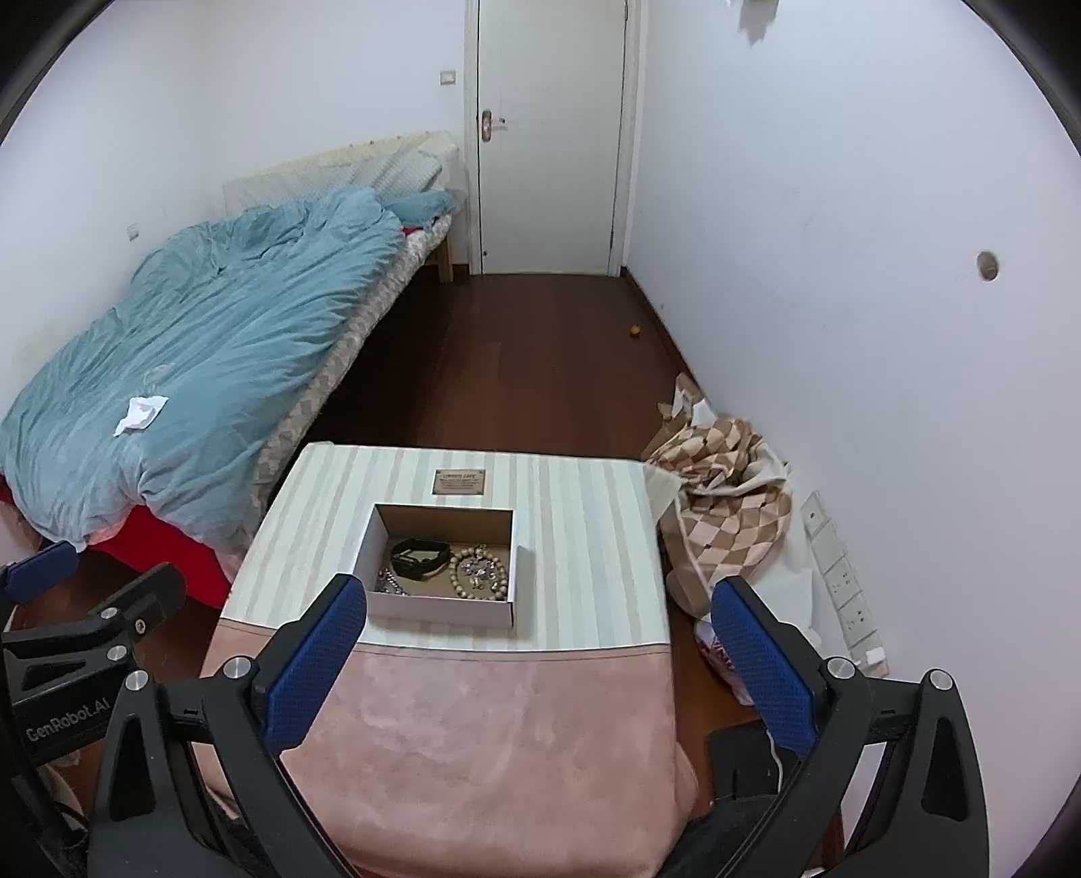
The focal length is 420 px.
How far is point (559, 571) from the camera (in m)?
0.503
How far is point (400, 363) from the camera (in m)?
1.653
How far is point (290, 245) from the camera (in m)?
1.339
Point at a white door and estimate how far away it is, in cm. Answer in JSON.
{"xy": [551, 136], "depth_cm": 176.7}
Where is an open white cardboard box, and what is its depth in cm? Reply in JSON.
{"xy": [440, 612], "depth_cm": 42.0}
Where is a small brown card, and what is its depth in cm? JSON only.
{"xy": [460, 481], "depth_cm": 60.4}
